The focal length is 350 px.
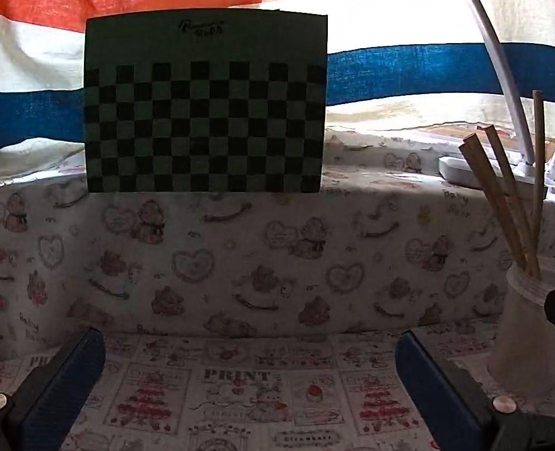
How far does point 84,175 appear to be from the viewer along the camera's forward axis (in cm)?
25.3

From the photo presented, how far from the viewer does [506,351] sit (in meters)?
0.24

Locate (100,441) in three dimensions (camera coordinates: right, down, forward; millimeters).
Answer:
(-112, 142, 170)

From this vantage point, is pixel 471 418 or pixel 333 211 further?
pixel 333 211

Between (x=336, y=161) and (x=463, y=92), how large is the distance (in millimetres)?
198

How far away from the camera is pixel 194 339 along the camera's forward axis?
0.968 feet

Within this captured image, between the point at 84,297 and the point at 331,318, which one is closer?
the point at 84,297

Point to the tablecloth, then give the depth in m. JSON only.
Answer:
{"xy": [226, 444], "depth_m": 0.189}

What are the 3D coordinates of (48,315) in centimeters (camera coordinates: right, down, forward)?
(-21.2, 8.4, 26.1)

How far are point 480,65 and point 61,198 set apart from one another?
18.86 inches

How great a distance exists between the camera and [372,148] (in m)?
0.39

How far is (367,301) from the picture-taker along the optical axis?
0.32 metres

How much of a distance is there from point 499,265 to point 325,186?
23.2 centimetres

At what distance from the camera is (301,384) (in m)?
0.25

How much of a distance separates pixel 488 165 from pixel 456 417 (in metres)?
0.21

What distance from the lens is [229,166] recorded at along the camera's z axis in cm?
23.8

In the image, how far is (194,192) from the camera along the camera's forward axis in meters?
0.26

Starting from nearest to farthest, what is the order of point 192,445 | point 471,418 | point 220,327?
point 471,418, point 192,445, point 220,327
